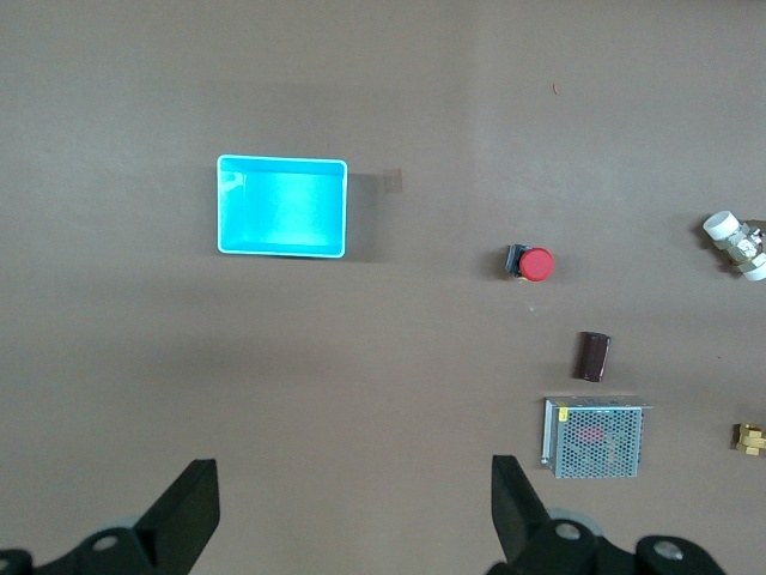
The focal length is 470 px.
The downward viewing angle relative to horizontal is 82 degrees.
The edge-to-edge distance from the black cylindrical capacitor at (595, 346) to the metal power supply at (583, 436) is 2.6 cm.
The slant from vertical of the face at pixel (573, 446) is 88 degrees.
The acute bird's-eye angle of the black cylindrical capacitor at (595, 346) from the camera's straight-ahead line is 9 degrees.
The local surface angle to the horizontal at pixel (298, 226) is 0 degrees.
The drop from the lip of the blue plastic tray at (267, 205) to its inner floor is 6.8 cm.
